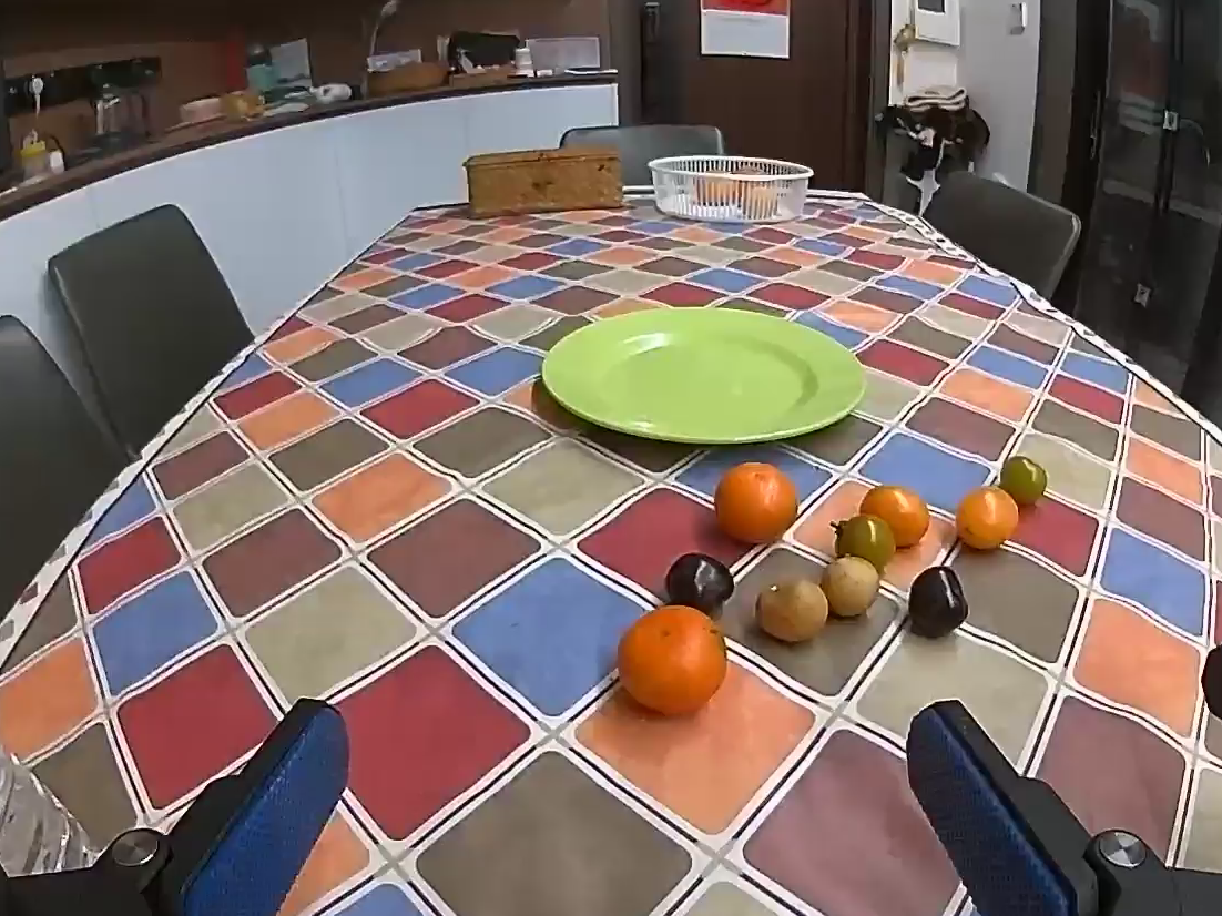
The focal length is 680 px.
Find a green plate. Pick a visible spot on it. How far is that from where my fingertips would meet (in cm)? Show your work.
Where the fingertips would meet: pixel (626, 690), depth ≈ 13.1 cm
Green plate: pixel (688, 376), depth ≈ 47.3 cm
Ahead = object depth − fingertip depth = 47.3 − 13.1 = 34.2 cm
Right of the fingertips ≈ 4.3 cm
Down from the fingertips ≈ -13.0 cm
Distance = √(ahead² + right² + down²) = √(34.2² + 4.3² + (-13.0)²) = 36.8 cm
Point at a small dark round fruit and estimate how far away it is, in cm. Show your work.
Location: (700, 581)
Edges: (668, 572), (732, 592)
Size in the image = √((732 − 668)² + (592 − 572)²) = 67 px
True size ≈ 2.8 cm
Depth = focal length × true size ÷ size in the image = 680 × 2.8 ÷ 67 = 28.4 cm
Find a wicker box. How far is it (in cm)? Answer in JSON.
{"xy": [527, 181], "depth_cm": 99.8}
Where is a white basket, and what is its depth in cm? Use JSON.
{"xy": [719, 191], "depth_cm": 92.8}
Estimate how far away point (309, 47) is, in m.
1.783
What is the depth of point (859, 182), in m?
2.257
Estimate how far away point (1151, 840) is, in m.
0.176
